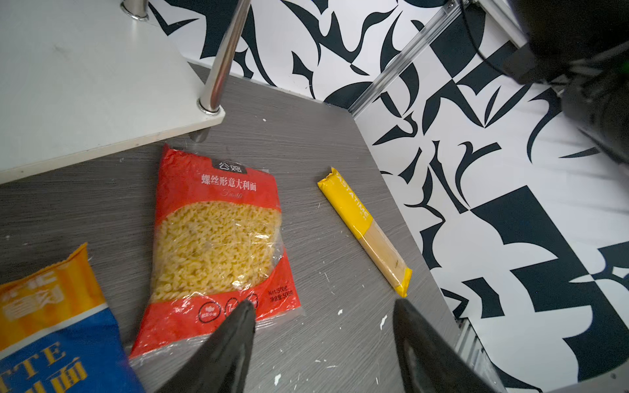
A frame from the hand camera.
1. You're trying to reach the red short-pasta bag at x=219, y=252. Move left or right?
Going by the photo, left.
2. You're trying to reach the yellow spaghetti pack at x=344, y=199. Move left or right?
Going by the photo, right.
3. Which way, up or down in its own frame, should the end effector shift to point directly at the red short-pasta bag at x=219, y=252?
In gripper coordinates, pointing straight at the red short-pasta bag at x=219, y=252 requires the gripper to move down.
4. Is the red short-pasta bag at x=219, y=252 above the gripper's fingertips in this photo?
Yes.
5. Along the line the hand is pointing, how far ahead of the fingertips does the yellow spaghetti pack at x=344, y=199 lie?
36.4 cm.
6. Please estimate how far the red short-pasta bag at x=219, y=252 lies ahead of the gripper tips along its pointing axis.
14.1 cm from the fingertips.
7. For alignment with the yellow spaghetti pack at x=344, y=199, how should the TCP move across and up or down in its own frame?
Shift 5.4 cm to the right and 15.3 cm down.
